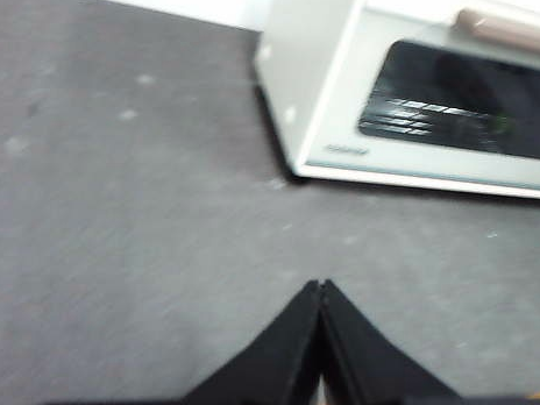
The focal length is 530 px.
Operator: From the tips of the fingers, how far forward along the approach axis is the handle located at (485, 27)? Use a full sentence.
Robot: Only counting the approach direction, the handle located at (485, 27) is forward of the fingertip plane by 28 cm.
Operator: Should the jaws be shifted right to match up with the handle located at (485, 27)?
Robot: yep
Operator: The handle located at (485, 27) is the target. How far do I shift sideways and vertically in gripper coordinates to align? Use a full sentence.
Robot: In the end effector's frame, pointing the fingers straight at the handle located at (485, 27) calls for a shift of 12 cm to the right and 5 cm up.
